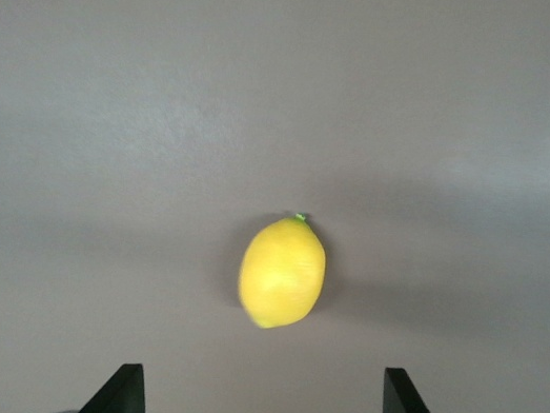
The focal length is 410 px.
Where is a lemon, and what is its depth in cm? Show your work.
Location: (282, 272)
Endpoints: (240, 301), (323, 247)
Size in pixels = √((323 − 240)² + (301 − 247)²) = 99 px
Physical size ≈ 7.7 cm
Distance from the camera = focal length × physical size ÷ size in pixels = 410 × 7.7 ÷ 99 = 31.9 cm
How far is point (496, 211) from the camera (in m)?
0.336
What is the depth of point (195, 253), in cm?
34.5
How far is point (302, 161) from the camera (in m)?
0.330
